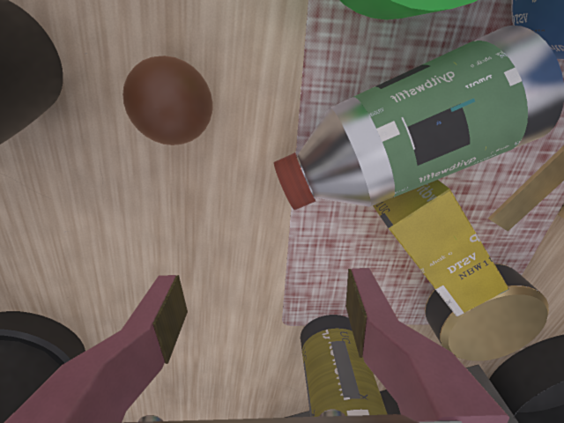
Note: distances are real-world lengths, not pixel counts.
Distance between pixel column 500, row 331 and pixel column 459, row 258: 10 cm
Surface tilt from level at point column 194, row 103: 48 deg
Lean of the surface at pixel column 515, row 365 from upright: 1 deg
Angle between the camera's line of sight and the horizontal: 61 deg
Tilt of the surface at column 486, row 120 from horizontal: 6 deg
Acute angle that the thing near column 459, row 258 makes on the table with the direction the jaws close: 53 deg
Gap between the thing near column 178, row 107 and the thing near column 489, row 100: 4 cm
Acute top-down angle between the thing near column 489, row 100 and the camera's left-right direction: 24 deg
